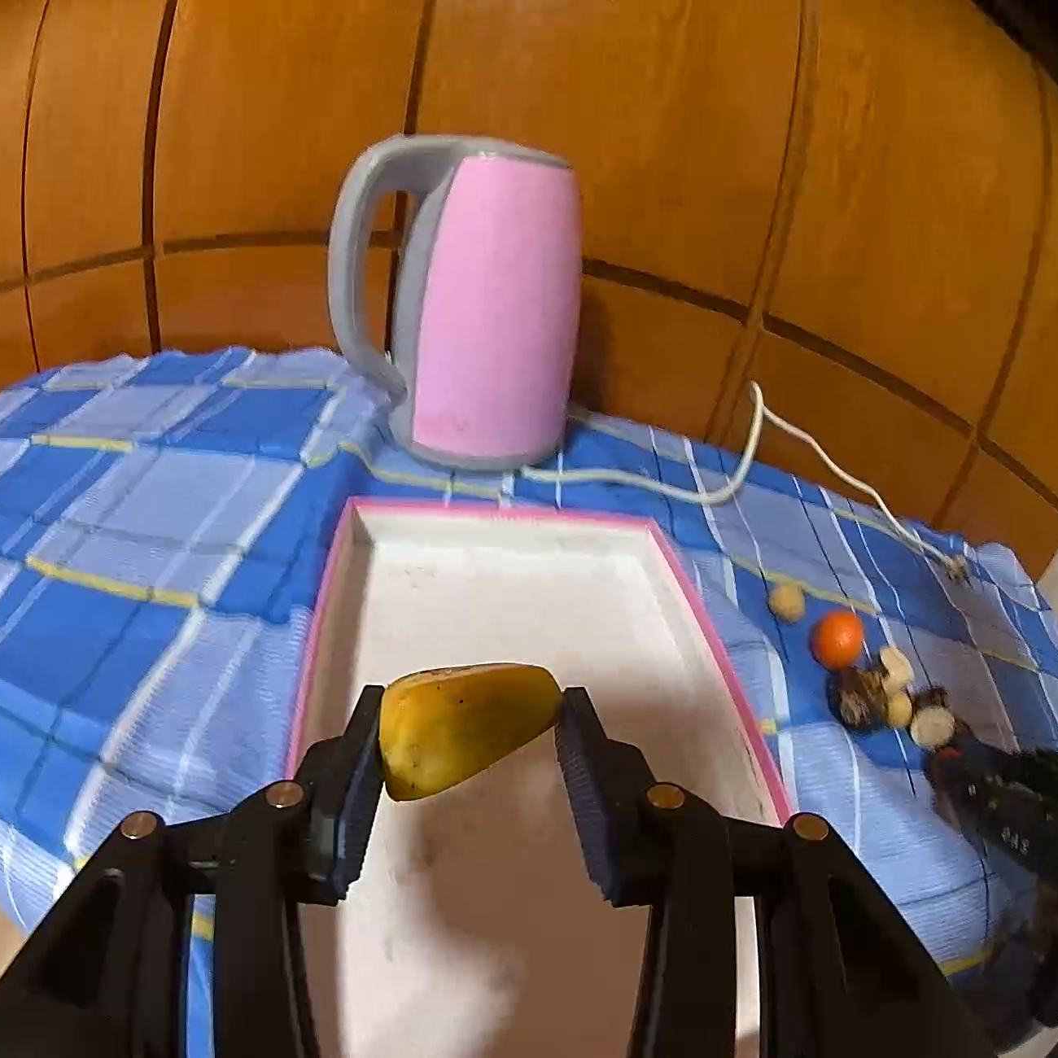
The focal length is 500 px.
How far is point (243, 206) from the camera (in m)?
0.441
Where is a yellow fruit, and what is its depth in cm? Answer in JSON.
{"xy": [446, 721], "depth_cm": 9.5}
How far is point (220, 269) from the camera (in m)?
0.497
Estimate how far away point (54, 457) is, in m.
0.346
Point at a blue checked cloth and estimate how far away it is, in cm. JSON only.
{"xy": [71, 604], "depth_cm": 22.8}
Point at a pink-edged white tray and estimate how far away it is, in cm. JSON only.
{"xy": [474, 938], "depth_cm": 13.8}
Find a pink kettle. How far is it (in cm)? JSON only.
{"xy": [474, 376], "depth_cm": 32.4}
